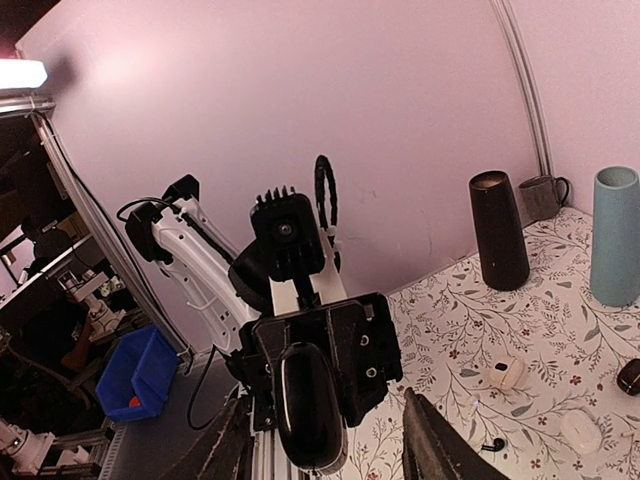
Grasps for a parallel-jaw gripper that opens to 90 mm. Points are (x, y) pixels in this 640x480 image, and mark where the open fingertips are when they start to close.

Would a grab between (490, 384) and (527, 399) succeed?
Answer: No

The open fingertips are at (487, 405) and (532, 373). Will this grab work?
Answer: No

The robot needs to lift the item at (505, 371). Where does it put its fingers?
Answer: [[488, 370], [524, 382]]

